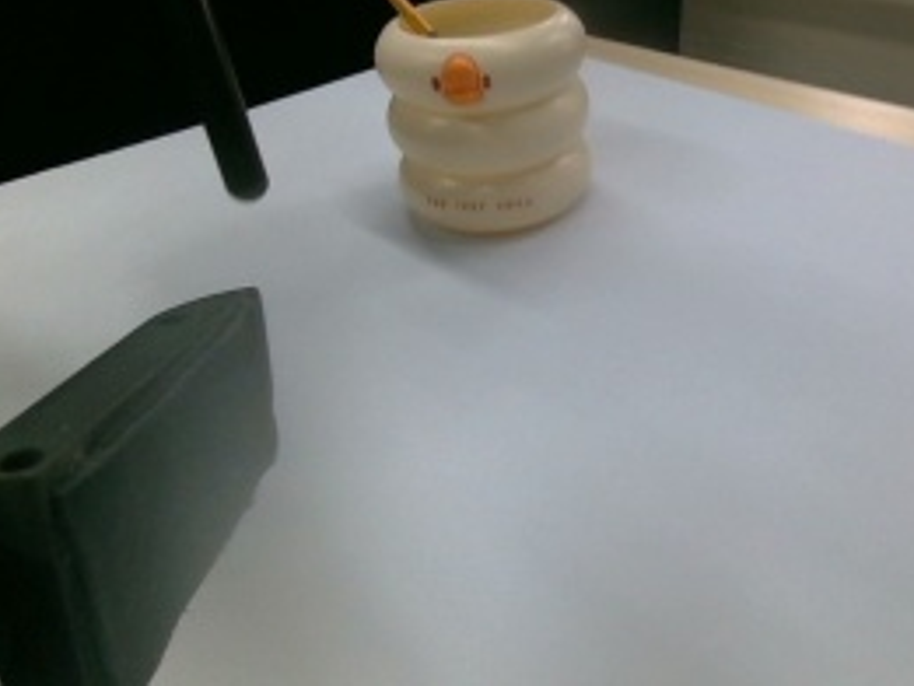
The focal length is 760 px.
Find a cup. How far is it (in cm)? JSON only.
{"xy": [488, 103], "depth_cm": 33.4}
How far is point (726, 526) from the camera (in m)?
0.22
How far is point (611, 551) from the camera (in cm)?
22.0
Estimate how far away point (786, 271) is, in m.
0.33
